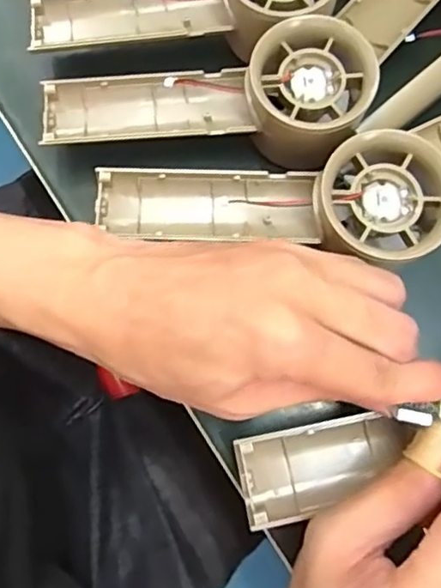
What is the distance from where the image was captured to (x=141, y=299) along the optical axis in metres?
0.220

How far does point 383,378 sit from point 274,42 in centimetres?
15.5

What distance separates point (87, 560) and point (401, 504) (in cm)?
29.2

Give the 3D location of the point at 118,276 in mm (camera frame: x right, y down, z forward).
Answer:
(-39, -7, 228)

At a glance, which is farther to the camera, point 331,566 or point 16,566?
point 16,566

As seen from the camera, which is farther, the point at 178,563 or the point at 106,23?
the point at 178,563

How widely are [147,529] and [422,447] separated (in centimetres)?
28.3

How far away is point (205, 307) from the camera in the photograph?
0.679 ft

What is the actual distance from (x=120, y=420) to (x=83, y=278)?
293 millimetres

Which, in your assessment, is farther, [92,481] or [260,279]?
[92,481]

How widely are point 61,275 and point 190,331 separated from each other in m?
0.059

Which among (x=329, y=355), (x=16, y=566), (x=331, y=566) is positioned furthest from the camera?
(x=16, y=566)

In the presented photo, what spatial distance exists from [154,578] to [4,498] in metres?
0.137

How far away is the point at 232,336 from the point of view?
0.202m

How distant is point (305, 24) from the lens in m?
0.262

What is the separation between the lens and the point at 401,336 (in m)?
0.217

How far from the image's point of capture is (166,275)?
0.729ft

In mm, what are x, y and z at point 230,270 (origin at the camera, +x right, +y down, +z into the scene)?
(3, -9, 212)

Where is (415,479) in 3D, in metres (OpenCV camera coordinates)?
(0.069, 0.064, 0.226)

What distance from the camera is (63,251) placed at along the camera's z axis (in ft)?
0.778

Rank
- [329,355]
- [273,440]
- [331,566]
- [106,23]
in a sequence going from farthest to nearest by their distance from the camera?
[106,23] → [273,440] → [331,566] → [329,355]

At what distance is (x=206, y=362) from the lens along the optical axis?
209 millimetres

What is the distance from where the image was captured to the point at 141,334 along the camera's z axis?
0.218m
